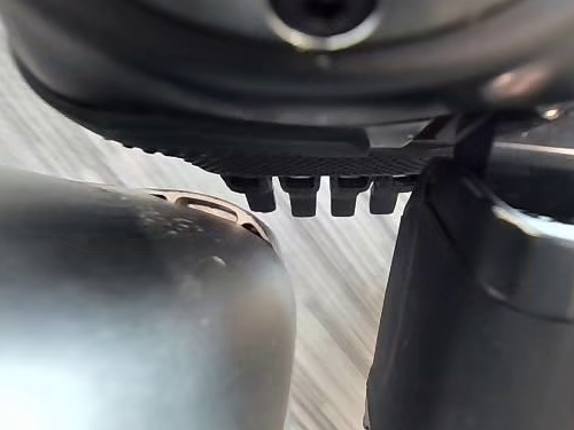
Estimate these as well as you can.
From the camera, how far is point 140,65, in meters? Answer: About 0.054 meters from the camera.
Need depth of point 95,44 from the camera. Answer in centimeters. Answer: Roughly 5.2 centimeters.
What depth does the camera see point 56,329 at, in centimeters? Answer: 8.9 centimeters, roughly.
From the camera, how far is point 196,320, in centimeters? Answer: Somewhere near 9.1 centimeters.
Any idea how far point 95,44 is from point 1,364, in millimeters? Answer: approx 70 millimeters
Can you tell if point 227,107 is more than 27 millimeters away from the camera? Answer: yes
